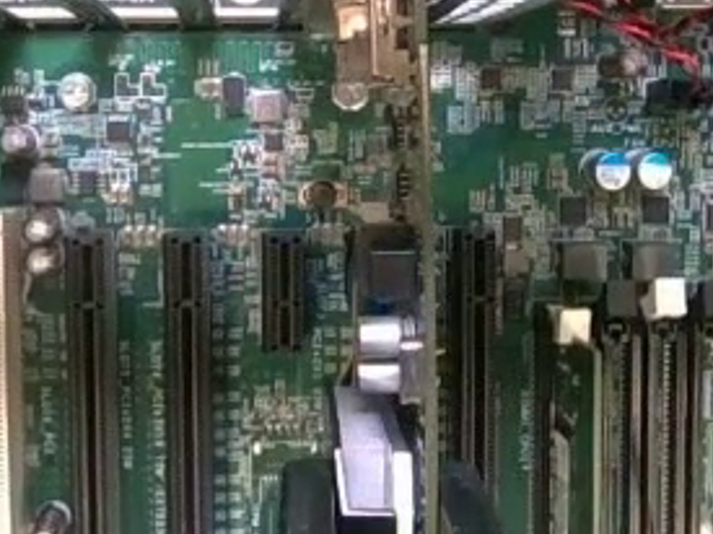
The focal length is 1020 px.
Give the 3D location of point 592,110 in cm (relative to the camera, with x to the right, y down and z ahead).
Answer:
(5.2, -3.5, 22.5)

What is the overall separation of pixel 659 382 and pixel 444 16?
97 millimetres

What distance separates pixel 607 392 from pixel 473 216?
49 millimetres

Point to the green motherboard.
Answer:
(175,169)

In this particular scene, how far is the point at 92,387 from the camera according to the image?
21.8 centimetres

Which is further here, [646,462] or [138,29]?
[646,462]

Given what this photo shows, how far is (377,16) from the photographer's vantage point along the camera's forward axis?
17.4 centimetres

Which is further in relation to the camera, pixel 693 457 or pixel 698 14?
pixel 693 457

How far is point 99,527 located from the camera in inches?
8.75

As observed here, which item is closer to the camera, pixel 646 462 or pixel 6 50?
pixel 6 50

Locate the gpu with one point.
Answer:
(374, 439)

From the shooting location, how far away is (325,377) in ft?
0.743

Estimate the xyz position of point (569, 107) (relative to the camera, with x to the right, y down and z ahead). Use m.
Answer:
(0.047, -0.035, 0.224)

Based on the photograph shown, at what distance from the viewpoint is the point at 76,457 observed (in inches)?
8.64

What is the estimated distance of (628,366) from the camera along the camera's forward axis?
0.230m

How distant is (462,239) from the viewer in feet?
0.722

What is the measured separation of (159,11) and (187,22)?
1.8cm

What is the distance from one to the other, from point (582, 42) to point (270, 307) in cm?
8.9

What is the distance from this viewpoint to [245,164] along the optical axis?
21.9 centimetres
